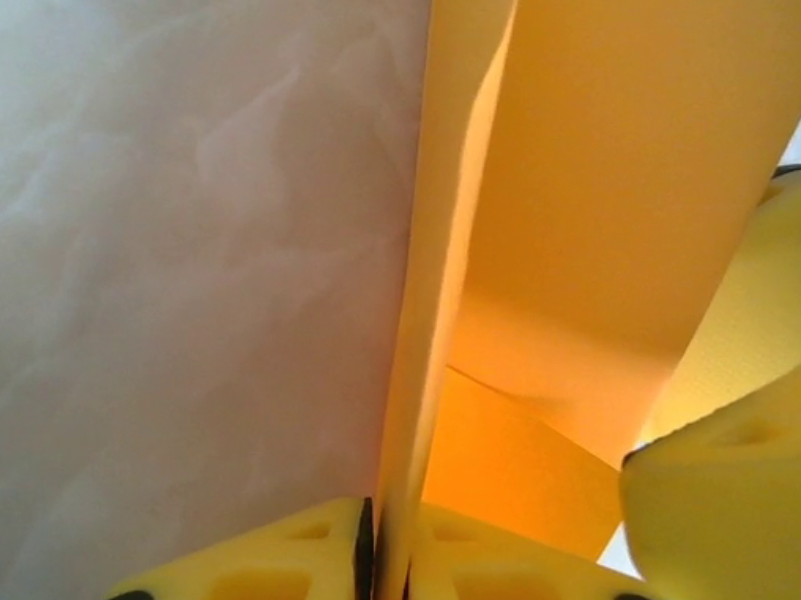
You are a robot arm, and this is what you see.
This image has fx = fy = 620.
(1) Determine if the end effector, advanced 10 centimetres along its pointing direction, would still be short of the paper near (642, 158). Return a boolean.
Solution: False
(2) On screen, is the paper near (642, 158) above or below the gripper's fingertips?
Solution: Above
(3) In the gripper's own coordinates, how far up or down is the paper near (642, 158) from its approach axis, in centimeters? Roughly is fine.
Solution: Up: 5 centimetres
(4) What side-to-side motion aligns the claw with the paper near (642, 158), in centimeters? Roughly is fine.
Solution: Right: 5 centimetres
